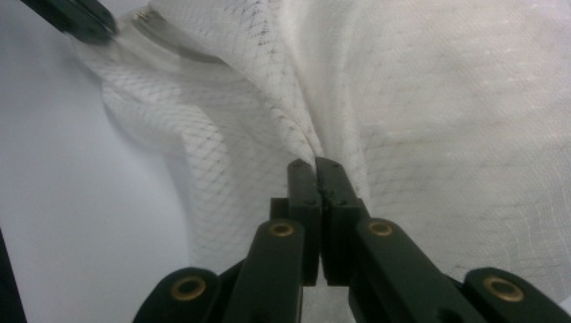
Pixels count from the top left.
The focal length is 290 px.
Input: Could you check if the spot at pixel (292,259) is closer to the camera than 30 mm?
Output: no
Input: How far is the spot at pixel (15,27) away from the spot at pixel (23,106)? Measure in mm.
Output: approx. 66 mm
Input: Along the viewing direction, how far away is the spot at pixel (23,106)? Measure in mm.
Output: approx. 197 mm
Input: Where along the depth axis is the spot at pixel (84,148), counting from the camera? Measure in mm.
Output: approx. 194 mm
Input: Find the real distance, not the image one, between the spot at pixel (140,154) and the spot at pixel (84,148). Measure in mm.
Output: approx. 37 mm
